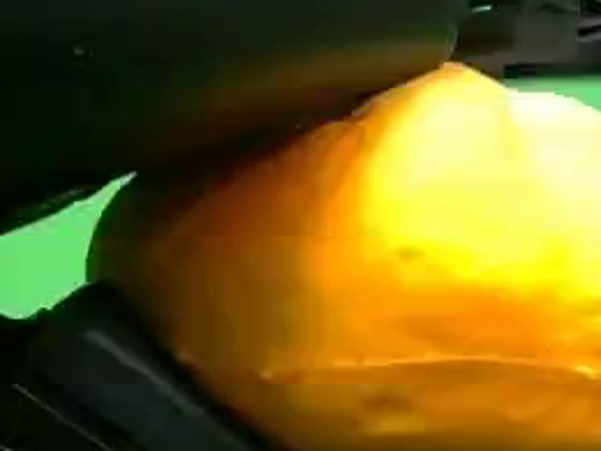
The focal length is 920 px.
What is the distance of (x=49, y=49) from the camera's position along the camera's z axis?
6.4 cm

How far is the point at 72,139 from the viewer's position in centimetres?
6.8

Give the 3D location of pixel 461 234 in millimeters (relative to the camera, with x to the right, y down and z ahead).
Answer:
(13, 1, 75)

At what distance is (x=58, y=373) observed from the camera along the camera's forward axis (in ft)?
0.270

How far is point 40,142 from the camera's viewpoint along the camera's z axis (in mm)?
67

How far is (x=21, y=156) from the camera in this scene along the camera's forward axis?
0.220 feet

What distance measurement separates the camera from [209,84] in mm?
72

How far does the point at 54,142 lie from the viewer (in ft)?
0.222

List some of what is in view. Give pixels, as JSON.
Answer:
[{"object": "bread roll", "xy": [555, 357]}]

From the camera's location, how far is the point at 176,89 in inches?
2.76
